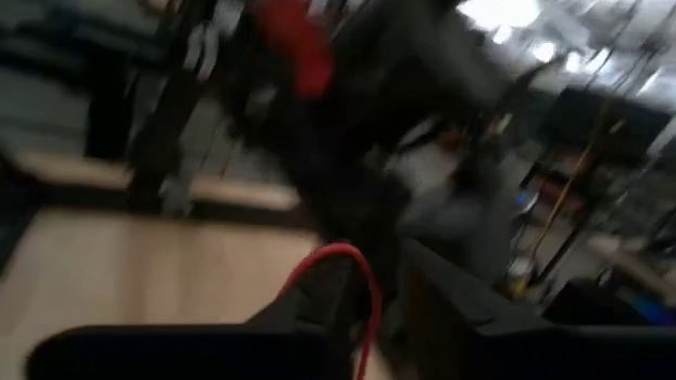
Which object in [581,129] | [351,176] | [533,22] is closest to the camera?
[351,176]

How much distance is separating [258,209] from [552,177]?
2.36 meters

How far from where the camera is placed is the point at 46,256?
0.50m

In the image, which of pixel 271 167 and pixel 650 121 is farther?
pixel 650 121

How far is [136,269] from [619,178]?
2574mm

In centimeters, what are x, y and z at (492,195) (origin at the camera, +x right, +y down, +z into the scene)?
(7.1, 0.3, 15.9)

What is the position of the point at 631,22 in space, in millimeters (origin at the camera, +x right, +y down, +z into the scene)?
(3142, -1799, 3693)

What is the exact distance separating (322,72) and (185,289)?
1.607 ft

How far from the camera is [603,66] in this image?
12.604ft

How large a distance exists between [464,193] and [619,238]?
2598 millimetres

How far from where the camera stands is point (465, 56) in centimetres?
15.7

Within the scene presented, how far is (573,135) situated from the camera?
2299mm

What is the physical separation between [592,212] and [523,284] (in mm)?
680

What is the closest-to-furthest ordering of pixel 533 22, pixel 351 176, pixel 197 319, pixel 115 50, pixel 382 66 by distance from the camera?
pixel 382 66 < pixel 351 176 < pixel 197 319 < pixel 115 50 < pixel 533 22

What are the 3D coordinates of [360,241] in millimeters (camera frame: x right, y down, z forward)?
(12, 27, 185)

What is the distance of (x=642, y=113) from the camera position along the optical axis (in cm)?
199.0

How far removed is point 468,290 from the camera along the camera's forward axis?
7.0 cm

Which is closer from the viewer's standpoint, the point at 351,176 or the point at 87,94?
the point at 351,176

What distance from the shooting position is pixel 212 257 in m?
0.62

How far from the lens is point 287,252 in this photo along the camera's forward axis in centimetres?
72.3

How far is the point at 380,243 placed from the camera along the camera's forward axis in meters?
0.18

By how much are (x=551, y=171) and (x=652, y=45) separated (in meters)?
2.51
